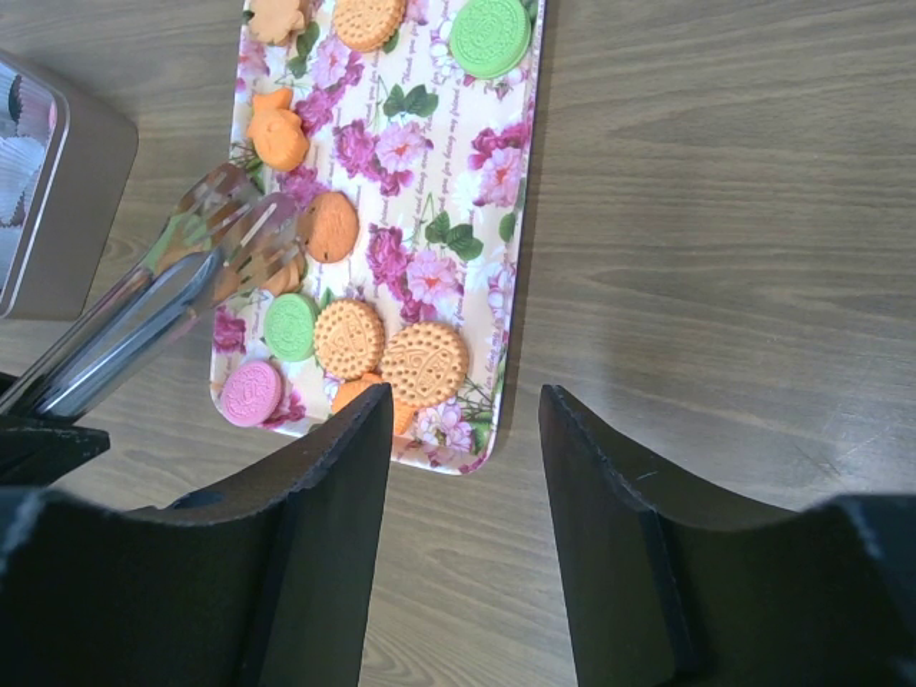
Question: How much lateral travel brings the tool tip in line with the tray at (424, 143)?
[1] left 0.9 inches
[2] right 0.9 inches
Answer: [1] left 0.9 inches

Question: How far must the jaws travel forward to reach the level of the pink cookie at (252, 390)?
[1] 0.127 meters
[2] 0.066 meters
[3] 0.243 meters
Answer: [1] 0.127 meters

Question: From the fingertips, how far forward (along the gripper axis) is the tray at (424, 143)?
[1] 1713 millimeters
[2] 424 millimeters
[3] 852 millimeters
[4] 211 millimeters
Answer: [4] 211 millimeters

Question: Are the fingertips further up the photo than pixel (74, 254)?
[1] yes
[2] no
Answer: [2] no

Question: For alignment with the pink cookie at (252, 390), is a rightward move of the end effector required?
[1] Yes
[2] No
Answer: [2] No

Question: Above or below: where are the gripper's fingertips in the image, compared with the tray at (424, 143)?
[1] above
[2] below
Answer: [2] below

